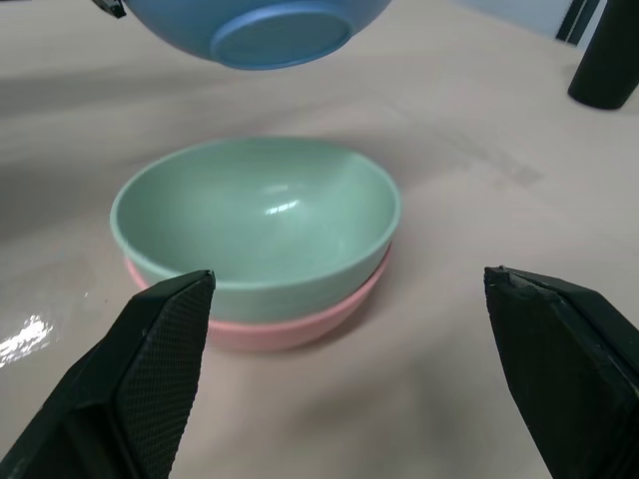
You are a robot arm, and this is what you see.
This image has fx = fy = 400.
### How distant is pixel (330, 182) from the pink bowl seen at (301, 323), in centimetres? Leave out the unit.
10.7

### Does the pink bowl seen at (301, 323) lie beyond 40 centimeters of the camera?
no

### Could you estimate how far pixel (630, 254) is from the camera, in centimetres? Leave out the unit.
28.3

